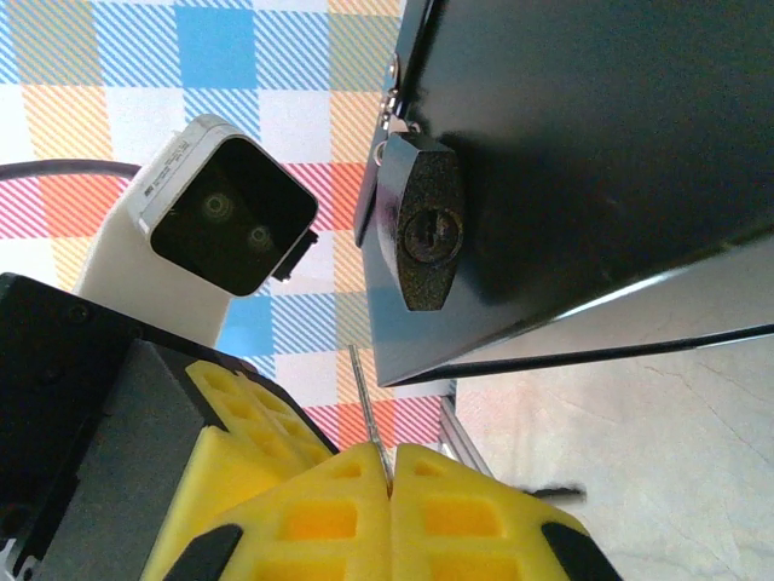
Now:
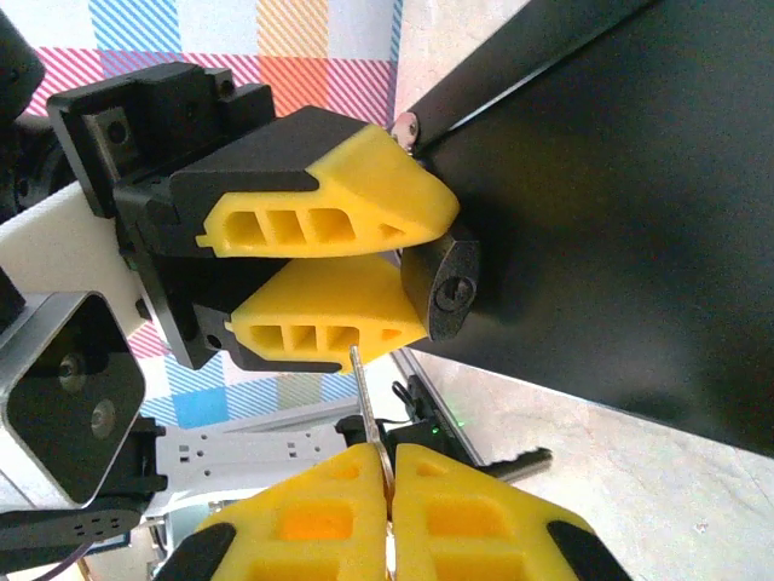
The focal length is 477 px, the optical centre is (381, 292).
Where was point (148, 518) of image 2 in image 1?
out of view
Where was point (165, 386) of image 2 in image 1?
hidden
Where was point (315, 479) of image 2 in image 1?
on the gripper
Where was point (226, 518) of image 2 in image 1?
on the gripper
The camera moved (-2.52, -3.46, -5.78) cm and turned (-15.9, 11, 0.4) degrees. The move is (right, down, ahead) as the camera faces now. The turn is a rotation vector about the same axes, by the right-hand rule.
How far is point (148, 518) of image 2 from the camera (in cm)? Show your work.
Same point in image 1: out of view, so can't triangulate
Estimated depth ≈ 40.3 cm
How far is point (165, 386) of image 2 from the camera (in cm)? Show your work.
Same point in image 1: hidden, so can't triangulate
Estimated depth ≈ 78.6 cm
